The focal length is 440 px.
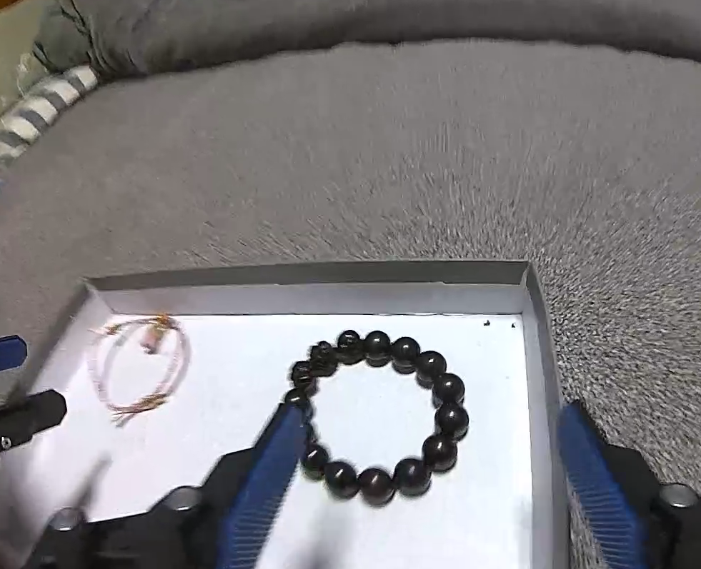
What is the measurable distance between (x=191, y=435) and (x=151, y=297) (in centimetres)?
10.3

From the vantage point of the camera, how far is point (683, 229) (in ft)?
0.755

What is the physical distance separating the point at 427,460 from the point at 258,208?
9.54 inches

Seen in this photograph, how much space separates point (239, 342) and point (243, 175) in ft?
0.642

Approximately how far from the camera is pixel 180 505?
7.4 centimetres

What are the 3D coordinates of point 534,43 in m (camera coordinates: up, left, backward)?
(0.354, -0.250, -0.524)

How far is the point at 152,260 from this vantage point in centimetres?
32.3

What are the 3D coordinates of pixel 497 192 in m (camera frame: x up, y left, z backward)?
(0.066, -0.102, -0.293)

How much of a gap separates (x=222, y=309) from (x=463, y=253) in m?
0.147

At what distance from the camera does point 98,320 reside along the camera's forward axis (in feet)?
0.924

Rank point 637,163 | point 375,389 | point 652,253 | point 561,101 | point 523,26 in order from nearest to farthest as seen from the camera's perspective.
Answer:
point 375,389 < point 652,253 < point 637,163 < point 561,101 < point 523,26

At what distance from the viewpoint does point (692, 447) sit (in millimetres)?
137

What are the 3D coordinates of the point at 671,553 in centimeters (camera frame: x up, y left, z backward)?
(-4.5, -5.0, -4.7)

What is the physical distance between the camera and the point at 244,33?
0.651 metres

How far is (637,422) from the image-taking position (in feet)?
0.511

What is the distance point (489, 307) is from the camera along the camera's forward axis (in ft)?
0.687

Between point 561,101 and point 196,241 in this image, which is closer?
point 196,241

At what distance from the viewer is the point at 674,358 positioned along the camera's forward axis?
0.171 m

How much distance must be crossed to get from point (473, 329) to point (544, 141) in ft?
0.699

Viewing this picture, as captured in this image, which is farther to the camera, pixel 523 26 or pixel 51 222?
pixel 523 26

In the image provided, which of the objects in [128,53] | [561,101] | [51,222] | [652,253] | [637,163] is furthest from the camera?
[128,53]

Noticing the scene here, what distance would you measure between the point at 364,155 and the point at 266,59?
0.426 m

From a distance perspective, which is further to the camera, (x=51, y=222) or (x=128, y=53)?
(x=128, y=53)
